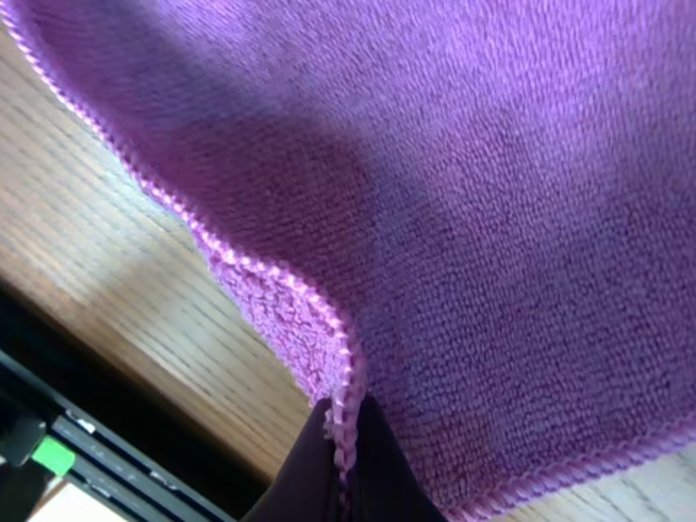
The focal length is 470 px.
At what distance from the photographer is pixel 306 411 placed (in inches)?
6.79

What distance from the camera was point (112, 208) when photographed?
148 millimetres

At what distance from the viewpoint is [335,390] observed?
9.0 cm

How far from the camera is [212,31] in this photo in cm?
11.3

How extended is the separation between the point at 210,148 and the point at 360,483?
0.083m

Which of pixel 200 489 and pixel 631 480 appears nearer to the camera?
pixel 631 480

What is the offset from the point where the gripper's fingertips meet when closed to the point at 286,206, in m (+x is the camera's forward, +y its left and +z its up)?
(0.014, 0.013, 0.047)

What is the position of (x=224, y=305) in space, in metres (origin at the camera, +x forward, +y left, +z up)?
(0.157, 0.042, -0.015)

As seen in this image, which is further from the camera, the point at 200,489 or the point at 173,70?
the point at 200,489

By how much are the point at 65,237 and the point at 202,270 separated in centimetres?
5.2

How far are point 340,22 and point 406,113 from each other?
2.6 centimetres

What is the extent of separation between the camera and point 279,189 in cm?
11.1

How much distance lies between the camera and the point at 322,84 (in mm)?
112

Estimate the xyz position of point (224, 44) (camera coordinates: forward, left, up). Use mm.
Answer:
(113, 30, 53)

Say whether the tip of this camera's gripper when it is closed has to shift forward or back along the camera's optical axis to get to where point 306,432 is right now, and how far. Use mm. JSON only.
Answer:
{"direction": "back", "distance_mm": 19}

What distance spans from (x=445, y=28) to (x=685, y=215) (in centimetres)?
6.9

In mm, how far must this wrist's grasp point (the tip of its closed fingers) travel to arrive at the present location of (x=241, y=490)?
132

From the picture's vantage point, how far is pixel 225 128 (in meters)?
0.113

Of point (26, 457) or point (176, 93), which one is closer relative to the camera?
point (176, 93)

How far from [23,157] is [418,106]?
12.5 cm

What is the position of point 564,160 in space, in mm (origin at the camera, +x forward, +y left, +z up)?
(110, -51, 23)

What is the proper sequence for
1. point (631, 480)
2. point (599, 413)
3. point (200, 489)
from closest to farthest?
1. point (599, 413)
2. point (631, 480)
3. point (200, 489)

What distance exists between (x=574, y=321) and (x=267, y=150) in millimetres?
82

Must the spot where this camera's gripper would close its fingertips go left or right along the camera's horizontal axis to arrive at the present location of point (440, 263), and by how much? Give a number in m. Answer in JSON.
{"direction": "right", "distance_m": 0.023}

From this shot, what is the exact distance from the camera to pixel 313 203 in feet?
0.362

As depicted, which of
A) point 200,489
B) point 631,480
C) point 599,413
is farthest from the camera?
point 200,489

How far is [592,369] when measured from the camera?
106mm
